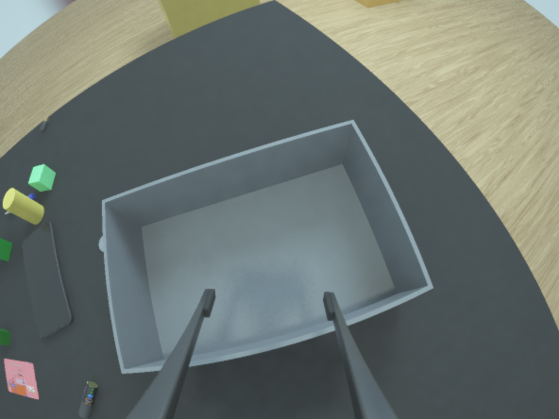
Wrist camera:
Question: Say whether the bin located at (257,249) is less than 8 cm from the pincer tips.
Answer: no

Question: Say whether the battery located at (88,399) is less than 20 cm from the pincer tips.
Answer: no

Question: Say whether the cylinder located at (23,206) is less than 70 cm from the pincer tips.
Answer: yes

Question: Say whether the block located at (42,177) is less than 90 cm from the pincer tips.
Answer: yes

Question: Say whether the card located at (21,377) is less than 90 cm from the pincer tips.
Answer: yes

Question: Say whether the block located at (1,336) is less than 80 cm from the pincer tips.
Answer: yes

